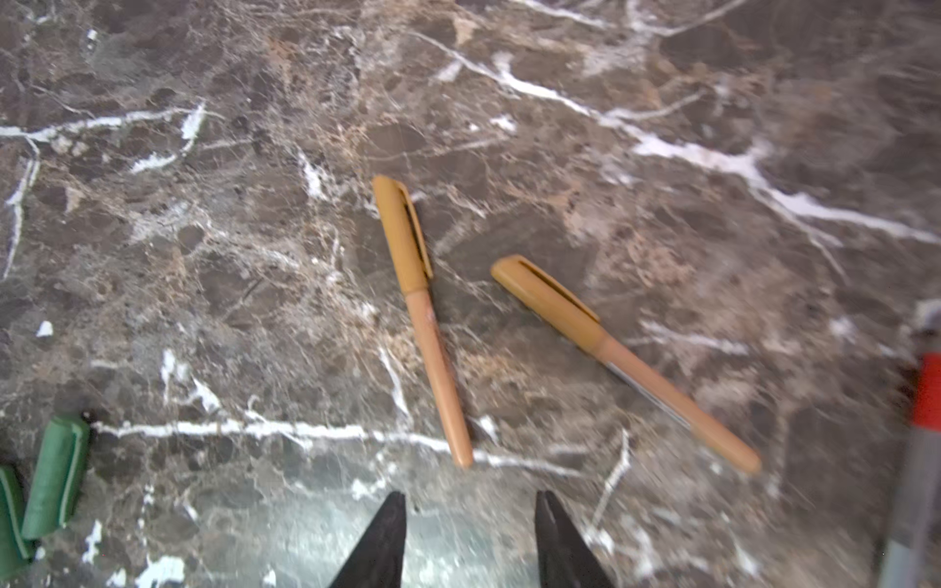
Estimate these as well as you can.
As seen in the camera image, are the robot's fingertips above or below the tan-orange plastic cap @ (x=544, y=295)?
Below.
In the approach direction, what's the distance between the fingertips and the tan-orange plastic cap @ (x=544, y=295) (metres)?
0.073 metres.
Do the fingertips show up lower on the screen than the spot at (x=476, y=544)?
No.
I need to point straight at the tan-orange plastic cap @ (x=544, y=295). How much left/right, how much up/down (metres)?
Right 0.037 metres, up 0.019 metres.
